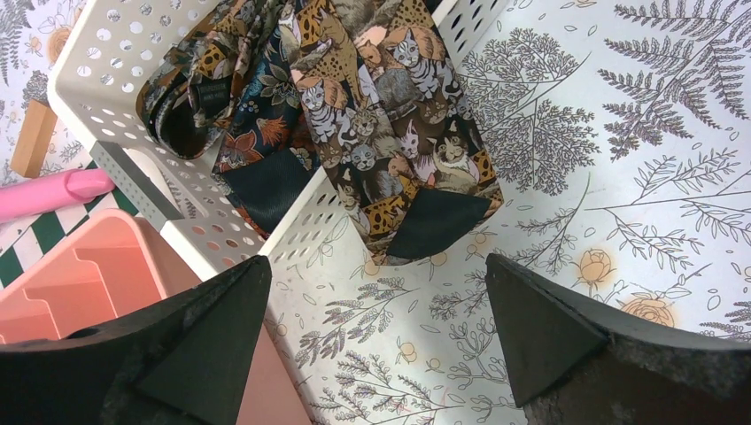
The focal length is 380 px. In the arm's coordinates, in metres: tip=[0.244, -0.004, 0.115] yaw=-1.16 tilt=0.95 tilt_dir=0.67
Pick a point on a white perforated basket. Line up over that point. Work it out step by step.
White perforated basket: at (106, 62)
Where the gripper would land: (421, 252)
Offset right in the picture ~ -0.222 m
Offset up in the picture ~ 0.134 m
Picture right, in the arm's axes = (cos(yaw), sin(yaw)) = (cos(-1.16), sin(-1.16)) = (0.399, -0.917)
Picture up, in the arm's axes = (-sin(yaw), cos(yaw)) = (0.917, 0.399)
Move = offset right * picture right + offset up * picture up = -0.222 * (0.399, -0.917) + 0.134 * (0.917, 0.399) = (0.034, 0.257) m
Target = tip + move = (0.244, -0.004) + (0.034, 0.257) = (0.278, 0.253) m
Length of the move = sqrt(0.034**2 + 0.257**2) = 0.259 m
Lined up before moving (within 0.02 m)? 0.259 >= 0.02, so no
